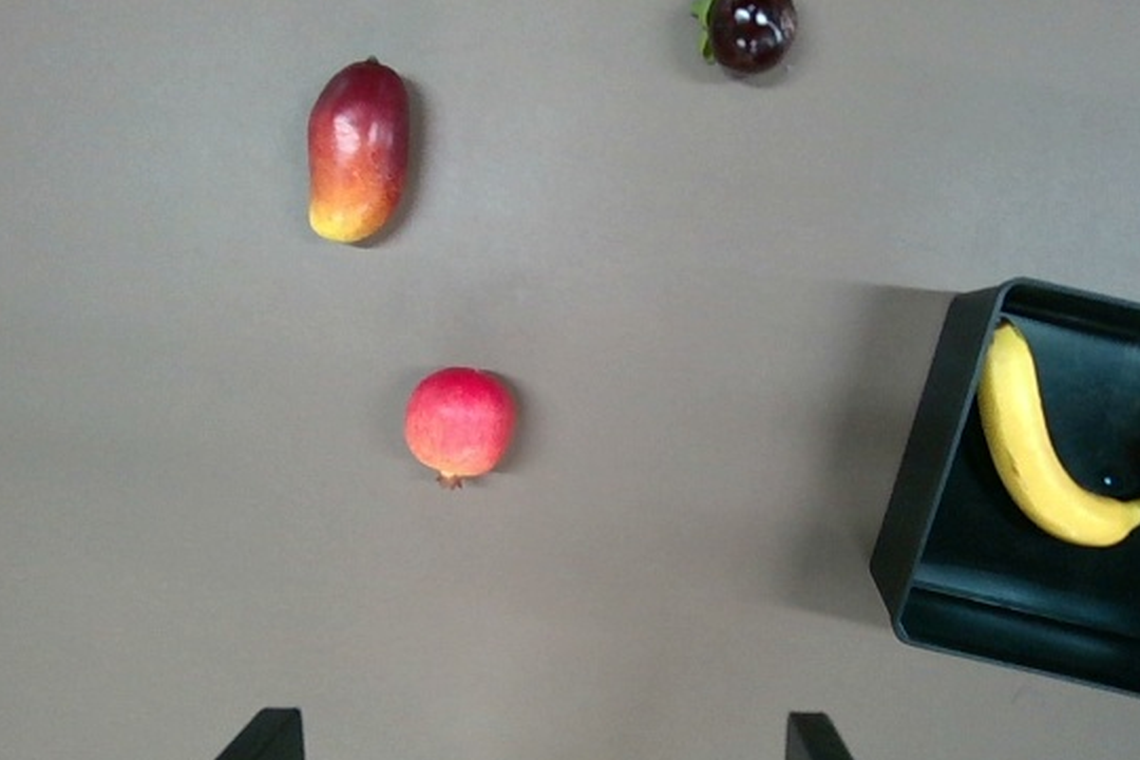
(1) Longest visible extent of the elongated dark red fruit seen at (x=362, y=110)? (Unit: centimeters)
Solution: about 11.3 cm
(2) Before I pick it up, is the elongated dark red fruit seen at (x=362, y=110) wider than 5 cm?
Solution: yes
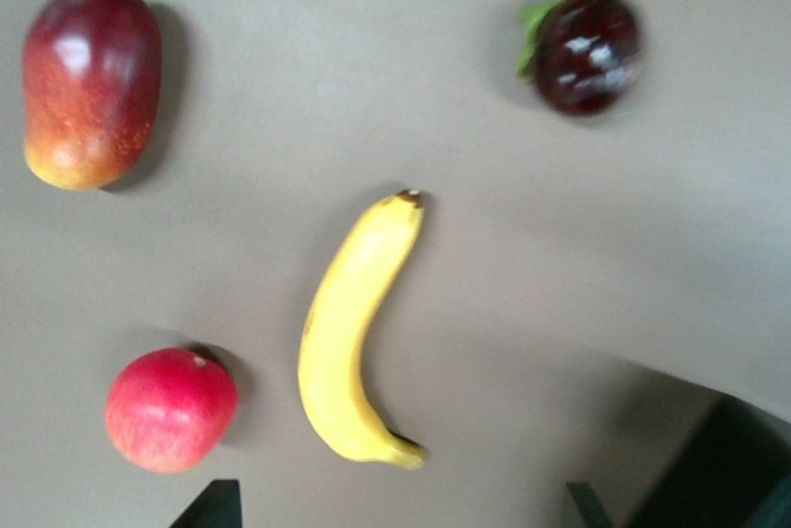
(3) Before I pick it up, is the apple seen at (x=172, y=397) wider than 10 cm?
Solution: no
